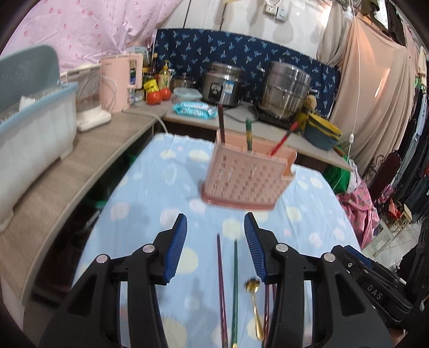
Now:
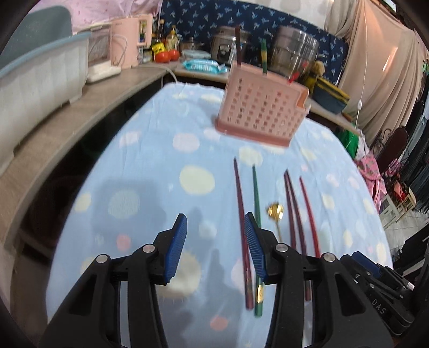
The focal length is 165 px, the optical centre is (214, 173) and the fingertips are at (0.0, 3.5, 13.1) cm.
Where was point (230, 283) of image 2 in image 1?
[209, 342]
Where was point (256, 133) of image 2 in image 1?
[241, 203]
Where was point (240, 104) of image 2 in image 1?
[225, 179]
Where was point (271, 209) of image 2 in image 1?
[249, 283]
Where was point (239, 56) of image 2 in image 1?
[223, 133]
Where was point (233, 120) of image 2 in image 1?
[217, 192]
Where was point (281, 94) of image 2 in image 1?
[265, 168]
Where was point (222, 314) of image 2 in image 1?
out of view
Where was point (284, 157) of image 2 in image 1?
[267, 224]
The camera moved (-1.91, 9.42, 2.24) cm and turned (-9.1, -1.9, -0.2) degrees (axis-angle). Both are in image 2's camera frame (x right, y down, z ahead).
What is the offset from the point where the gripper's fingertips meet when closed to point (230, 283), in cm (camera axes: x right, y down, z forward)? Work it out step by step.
Same point in image 1: (209, 342)
Lens distortion: too large to triangulate
Estimated depth ≈ 15.7 cm
Right of the camera ≈ 1.7 cm
Down from the camera ≈ 12.4 cm
From the fingertips = (right, down, depth) − fingertips = (1.7, 12.4, 15.7) − (0.0, 3.5, 13.1) = (1.7, 8.9, 2.6) cm
If I closed now, would that point be between the fingertips? no
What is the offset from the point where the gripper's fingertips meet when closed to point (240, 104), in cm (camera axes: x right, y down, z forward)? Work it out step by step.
Same point in image 1: (225, 179)
Lens distortion: too large to triangulate
Estimated depth ≈ 29.5 cm
Right of the camera ≈ 5.0 cm
Down from the camera ≈ -13.3 cm
From the fingertips = (right, down, depth) − fingertips = (5.0, -13.3, 29.5) − (0.0, 3.5, 13.1) = (5.0, -16.8, 16.4) cm
If I closed now, would that point be between the fingertips? no
